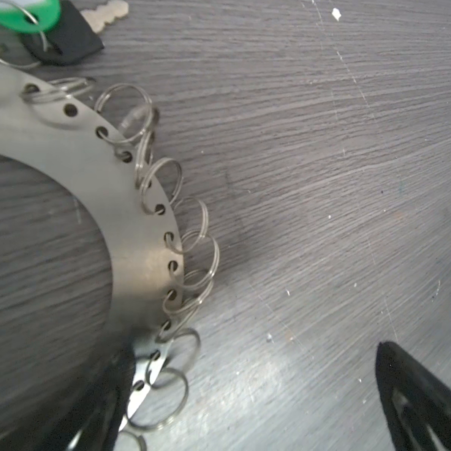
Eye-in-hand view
As the wrist camera sees it, which direction, left or right, takes the gripper away from contact with the black-headed key near (68,35)? -> right
From the viewpoint of someone looking back toward the camera, is the green plastic key tag near (36,12) on their left or right? -> right
Turn this picture through a full turn: is the green plastic key tag near (36,12) then on the left or right of it? -> left
Measuring the black-headed key near (68,35)'s sideways offset from the gripper along the camera's right-to-left axis, is it negative or positive? -> positive
